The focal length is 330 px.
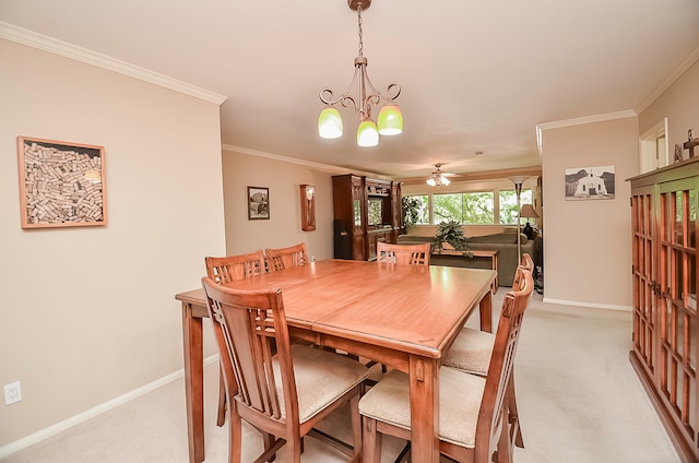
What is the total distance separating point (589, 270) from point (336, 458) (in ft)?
12.4

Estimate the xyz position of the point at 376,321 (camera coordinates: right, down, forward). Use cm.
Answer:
(10, 33, 121)

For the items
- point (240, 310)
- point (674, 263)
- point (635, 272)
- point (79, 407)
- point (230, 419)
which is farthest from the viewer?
point (635, 272)

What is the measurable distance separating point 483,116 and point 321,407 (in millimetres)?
3506

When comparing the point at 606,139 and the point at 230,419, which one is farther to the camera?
the point at 606,139

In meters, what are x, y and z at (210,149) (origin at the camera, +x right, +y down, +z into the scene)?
(-1.19, -0.71, 2.84)

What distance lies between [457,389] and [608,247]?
368cm

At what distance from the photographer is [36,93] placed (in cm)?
190

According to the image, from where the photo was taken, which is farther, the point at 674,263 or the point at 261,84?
the point at 261,84

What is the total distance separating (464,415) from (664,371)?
157cm

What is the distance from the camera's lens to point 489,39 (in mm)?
2055

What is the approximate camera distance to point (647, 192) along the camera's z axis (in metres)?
2.06

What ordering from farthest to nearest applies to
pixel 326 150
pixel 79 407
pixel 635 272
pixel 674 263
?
pixel 326 150
pixel 635 272
pixel 79 407
pixel 674 263

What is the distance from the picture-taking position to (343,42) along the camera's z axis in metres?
2.04

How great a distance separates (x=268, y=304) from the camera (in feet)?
3.41

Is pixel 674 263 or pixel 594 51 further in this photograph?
pixel 594 51

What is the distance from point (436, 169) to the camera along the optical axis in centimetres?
774

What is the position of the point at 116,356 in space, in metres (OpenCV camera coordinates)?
(-1.56, 0.84, 2.23)

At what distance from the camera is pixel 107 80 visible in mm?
2207

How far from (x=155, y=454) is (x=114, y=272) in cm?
117

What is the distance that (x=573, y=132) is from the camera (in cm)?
398

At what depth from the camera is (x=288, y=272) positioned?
2.26 meters

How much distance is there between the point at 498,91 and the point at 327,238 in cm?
471
